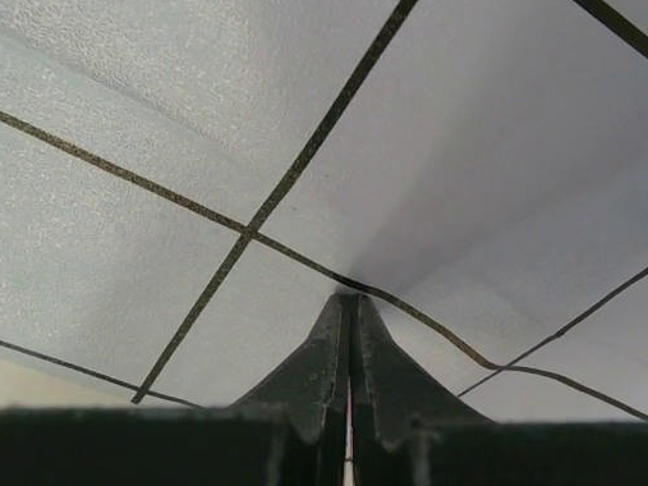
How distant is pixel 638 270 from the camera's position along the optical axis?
0.15 meters

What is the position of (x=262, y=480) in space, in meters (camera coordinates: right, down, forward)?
(-0.003, 0.013, 0.031)

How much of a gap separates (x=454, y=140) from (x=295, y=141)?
0.04 meters

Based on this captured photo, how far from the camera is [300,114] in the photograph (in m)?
0.13

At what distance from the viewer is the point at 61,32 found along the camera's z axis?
0.386ft

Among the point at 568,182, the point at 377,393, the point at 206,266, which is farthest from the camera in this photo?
the point at 206,266

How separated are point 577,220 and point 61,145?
13.0 cm

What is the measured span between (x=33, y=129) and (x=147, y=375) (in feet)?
0.31

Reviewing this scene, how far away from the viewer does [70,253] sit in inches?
6.25

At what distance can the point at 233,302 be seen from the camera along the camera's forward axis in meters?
0.17

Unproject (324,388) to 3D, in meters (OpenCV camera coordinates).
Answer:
(0.000, 0.022, 0.083)

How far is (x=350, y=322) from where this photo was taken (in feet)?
0.40

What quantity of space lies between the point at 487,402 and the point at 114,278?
0.430 ft

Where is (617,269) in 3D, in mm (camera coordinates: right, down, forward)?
(82, 7, 149)

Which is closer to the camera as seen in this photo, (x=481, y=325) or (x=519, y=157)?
(x=519, y=157)

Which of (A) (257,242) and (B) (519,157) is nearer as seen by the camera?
(B) (519,157)

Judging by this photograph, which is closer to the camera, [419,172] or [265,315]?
[419,172]

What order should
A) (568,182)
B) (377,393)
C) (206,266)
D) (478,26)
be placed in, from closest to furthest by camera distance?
(377,393)
(478,26)
(568,182)
(206,266)

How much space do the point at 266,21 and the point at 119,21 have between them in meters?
0.03

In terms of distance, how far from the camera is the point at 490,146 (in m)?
0.13

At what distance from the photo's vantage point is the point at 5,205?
14.9cm

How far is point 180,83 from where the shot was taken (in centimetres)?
12.3
